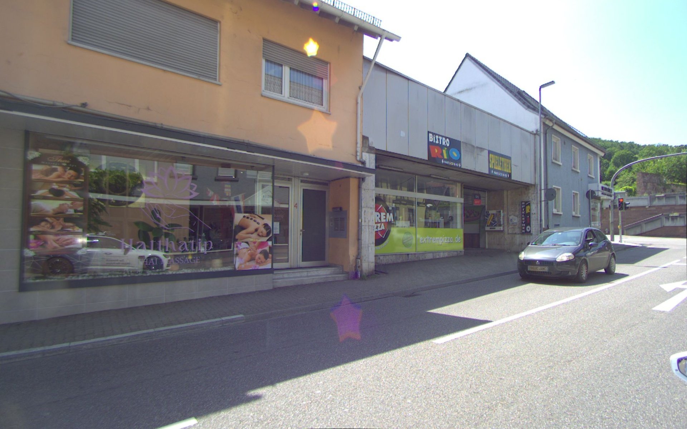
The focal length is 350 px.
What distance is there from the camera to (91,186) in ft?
21.5

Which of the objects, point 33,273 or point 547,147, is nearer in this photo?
point 33,273

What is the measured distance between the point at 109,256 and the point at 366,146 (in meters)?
6.91

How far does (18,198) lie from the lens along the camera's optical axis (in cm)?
547

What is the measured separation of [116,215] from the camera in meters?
8.00

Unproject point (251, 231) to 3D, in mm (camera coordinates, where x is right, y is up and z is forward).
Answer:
(-2129, -313, 7907)

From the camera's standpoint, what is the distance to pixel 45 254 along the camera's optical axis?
6063mm

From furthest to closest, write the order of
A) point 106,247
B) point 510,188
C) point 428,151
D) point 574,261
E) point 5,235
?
point 510,188 > point 428,151 > point 574,261 > point 106,247 > point 5,235

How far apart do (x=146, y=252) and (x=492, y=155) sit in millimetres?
13454

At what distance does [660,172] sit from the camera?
2235 inches

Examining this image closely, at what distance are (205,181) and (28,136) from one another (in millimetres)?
7502

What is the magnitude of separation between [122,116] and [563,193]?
73.0 ft

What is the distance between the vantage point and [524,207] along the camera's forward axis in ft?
58.9

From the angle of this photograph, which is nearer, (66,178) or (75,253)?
(66,178)

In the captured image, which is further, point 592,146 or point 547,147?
point 592,146

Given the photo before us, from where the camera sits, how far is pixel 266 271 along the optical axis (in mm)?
8083

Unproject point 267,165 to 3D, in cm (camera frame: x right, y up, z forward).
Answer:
(-196, 124, 878)

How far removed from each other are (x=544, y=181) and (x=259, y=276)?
16.7 metres

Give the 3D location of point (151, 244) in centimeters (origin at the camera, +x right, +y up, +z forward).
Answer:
(-396, -53, 717)

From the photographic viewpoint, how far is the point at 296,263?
32.2 ft

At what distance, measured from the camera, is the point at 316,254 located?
1049cm

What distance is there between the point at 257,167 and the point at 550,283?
8046mm

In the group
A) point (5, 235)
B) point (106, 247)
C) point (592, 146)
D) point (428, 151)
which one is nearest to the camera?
point (5, 235)
